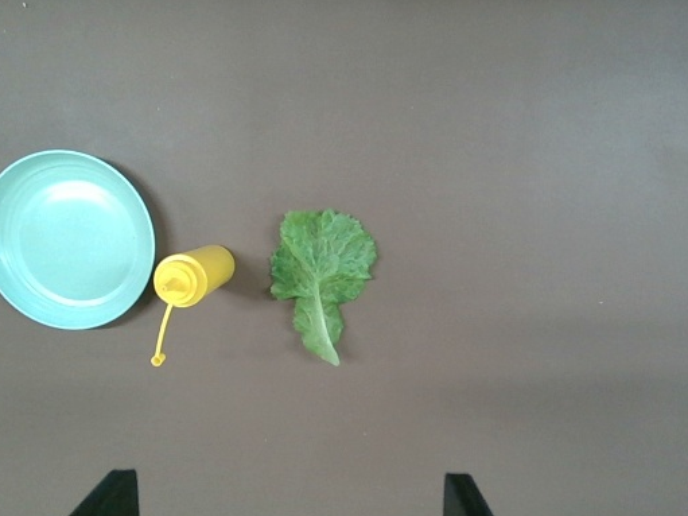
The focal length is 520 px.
### In image pixels, stepping by dx = x of the yellow squeeze bottle at <187, 276> minus x of the leaf moves you which way, left or right?
Left.

### From the camera, which is not to the left of the other, the leaf or the yellow squeeze bottle at <187, 276>?
The leaf.

